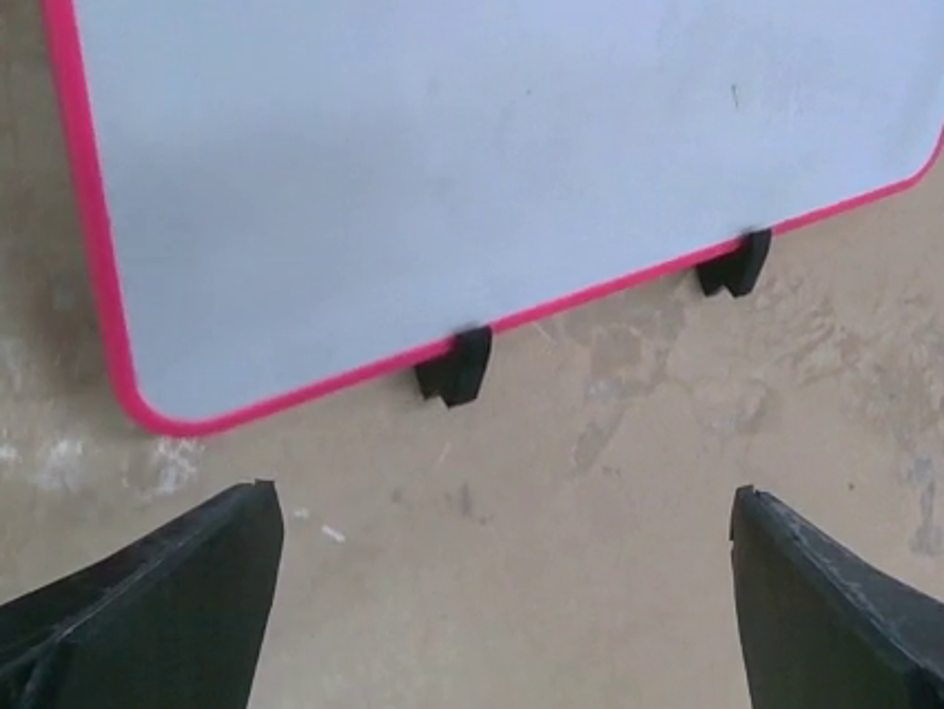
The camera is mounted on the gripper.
fingertip-to-whiteboard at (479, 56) lateral offset:
Left: 12 mm.
